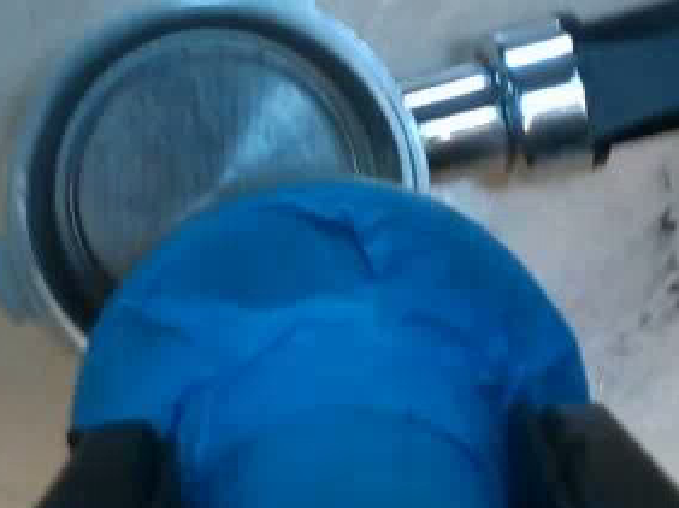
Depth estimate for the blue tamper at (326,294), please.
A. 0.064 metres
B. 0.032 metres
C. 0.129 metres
C
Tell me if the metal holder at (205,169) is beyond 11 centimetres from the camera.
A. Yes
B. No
A
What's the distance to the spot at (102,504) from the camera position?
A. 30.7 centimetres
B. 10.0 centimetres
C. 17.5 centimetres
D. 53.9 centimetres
B
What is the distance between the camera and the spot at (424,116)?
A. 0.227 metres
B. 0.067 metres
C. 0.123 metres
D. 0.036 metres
A
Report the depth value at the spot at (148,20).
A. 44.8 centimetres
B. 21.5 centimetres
B
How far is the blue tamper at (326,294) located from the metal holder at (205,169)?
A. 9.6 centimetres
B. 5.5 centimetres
A
